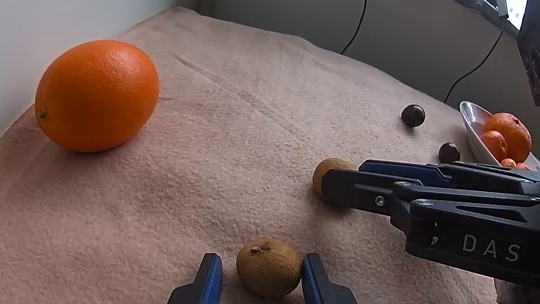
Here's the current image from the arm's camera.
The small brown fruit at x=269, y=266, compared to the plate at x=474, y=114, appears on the left side in the image.
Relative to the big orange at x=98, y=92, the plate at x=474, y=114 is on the right in the image.
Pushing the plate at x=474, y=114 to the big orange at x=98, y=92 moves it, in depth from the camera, closer
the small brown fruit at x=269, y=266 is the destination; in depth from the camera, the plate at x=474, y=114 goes closer
